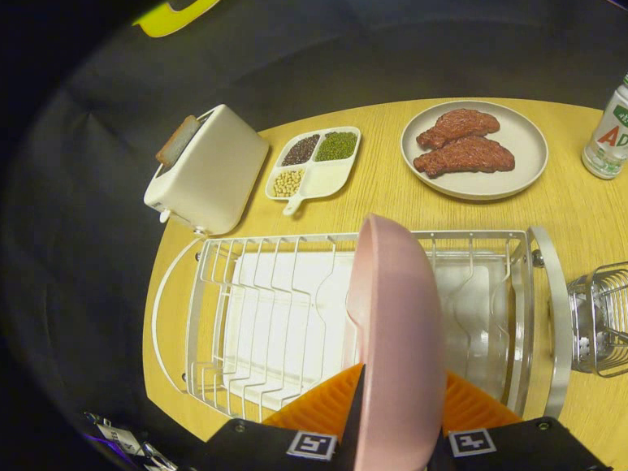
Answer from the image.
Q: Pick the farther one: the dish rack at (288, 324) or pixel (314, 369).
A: dish rack at (288, 324)
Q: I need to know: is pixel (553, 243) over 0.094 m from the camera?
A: Yes.
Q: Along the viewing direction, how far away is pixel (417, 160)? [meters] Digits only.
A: 0.323
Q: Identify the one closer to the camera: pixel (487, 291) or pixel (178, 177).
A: pixel (487, 291)
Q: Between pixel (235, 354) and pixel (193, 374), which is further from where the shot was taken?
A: pixel (235, 354)
